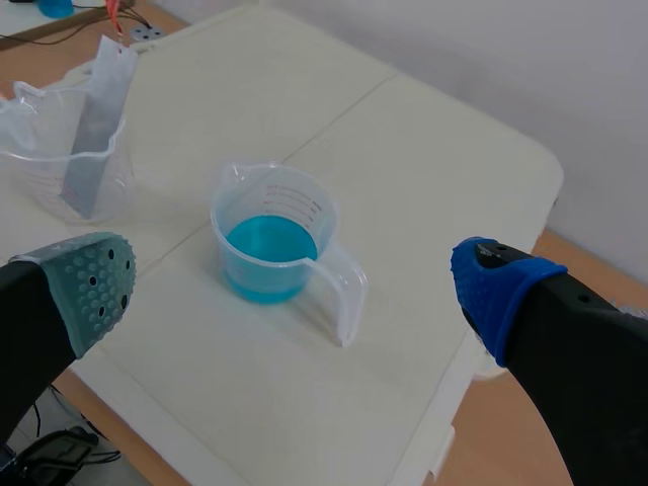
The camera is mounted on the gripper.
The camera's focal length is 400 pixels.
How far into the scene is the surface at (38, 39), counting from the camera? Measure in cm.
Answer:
83.8
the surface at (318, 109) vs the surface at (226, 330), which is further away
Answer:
surface at (318, 109)
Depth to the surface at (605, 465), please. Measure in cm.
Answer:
6.6
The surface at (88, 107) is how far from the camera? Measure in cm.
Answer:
33.0
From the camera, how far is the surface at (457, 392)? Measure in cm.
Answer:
31.9
